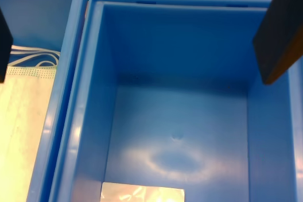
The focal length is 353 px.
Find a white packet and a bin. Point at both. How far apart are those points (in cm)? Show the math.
White packet: pixel (142, 200), depth ≈ 30.4 cm
Bin: pixel (177, 44), depth ≈ 30.5 cm
Difference across the image ≈ 13.6 cm
Depth difference = 30.5 - 30.4 = 0.1 cm
Distance = √(difference across the image² + depth difference²) = √(13.6² + 0.1²) = 13.6 cm
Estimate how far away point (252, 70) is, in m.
0.33
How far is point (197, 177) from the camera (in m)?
0.31
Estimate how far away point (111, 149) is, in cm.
33.1
